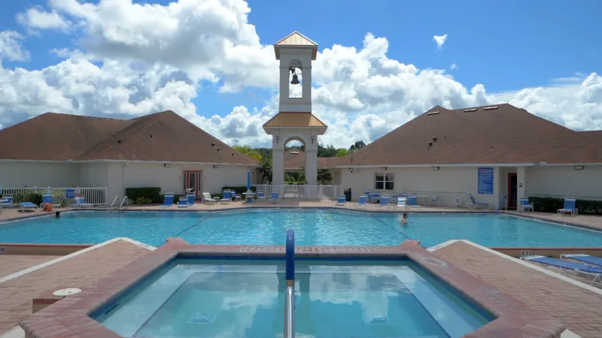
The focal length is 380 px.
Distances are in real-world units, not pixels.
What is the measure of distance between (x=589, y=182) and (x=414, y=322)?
20829mm

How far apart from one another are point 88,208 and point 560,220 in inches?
939

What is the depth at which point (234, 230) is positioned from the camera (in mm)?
15375

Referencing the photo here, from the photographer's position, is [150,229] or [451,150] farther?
[451,150]

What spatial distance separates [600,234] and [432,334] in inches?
519

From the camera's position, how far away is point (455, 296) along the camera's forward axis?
6.25 metres

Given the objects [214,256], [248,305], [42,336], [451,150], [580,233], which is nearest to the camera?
[42,336]

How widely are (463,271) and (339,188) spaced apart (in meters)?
20.3

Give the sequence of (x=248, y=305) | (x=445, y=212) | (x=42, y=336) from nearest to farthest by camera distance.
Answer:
1. (x=42, y=336)
2. (x=248, y=305)
3. (x=445, y=212)

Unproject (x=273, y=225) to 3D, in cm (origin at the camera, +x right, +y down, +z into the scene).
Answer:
(-121, 250, 1684)

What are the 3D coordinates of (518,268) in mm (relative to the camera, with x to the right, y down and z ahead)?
(4548, 2081, 7977)

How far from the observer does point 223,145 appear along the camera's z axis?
31.8 meters

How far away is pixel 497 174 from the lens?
876 inches

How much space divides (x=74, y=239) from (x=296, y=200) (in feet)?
46.9

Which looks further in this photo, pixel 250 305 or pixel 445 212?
pixel 445 212

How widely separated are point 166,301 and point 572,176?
2339cm

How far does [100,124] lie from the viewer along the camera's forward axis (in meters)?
31.5

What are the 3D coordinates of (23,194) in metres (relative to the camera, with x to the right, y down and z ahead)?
(-16.06, 1.46, 22.12)

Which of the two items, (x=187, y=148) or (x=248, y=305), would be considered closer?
(x=248, y=305)

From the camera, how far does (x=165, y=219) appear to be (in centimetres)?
1852

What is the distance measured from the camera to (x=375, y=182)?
2777 centimetres

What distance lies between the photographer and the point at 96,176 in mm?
24734

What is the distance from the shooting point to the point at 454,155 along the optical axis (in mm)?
24422
